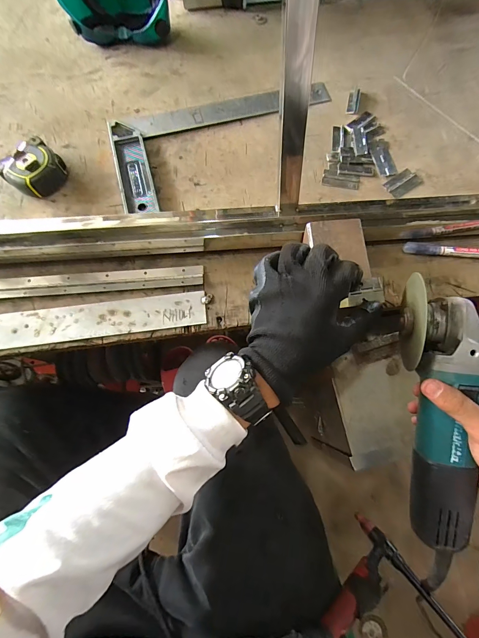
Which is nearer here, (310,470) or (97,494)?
(97,494)

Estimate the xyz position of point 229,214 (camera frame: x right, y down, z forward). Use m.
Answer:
(-0.012, -0.151, 0.446)

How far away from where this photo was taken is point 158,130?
49.1cm

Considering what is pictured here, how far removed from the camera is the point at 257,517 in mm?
311

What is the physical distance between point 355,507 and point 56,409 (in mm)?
918

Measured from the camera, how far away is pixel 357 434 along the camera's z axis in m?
0.435

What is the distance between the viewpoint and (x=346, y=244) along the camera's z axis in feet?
1.102

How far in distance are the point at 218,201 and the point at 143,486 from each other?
14.66 inches

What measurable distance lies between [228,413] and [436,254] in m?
0.350

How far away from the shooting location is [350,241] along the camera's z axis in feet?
1.106

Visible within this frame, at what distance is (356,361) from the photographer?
1.509ft

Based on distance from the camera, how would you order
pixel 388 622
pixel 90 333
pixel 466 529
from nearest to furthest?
pixel 466 529 < pixel 90 333 < pixel 388 622

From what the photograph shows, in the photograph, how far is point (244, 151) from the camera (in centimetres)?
47.4

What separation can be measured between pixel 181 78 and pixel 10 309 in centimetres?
45.5

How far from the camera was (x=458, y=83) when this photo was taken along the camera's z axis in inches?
19.45

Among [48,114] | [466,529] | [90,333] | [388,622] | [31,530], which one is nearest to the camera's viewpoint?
[31,530]

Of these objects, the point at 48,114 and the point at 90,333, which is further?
the point at 48,114

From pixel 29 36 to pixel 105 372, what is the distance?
0.616 meters

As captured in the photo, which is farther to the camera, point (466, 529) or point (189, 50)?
point (189, 50)

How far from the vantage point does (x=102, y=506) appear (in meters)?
0.218

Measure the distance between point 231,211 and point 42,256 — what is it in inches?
10.27

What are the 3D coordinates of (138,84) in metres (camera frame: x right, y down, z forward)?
(-0.167, -0.394, 0.539)

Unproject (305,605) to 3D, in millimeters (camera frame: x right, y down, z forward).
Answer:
(64, 274, 280)
